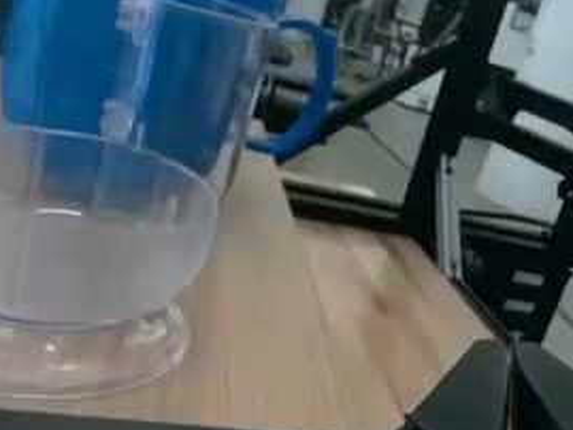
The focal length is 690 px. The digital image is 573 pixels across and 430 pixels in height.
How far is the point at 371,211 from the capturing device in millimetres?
769

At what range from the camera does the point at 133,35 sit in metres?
0.233

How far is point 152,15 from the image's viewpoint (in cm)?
23.2

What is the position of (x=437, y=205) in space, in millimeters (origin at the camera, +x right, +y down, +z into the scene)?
(164, -11, 739)

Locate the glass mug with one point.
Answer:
(56, 158)

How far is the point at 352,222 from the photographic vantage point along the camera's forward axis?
75.8 centimetres

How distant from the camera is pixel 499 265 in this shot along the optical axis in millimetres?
855

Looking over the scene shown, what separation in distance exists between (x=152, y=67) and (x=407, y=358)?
0.943 ft

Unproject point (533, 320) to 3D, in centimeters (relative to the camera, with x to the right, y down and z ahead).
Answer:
(34.1, 14.6, 90.9)

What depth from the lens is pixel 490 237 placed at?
32.85 inches

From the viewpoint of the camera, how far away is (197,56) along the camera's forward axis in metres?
0.244

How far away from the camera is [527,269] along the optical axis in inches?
34.23
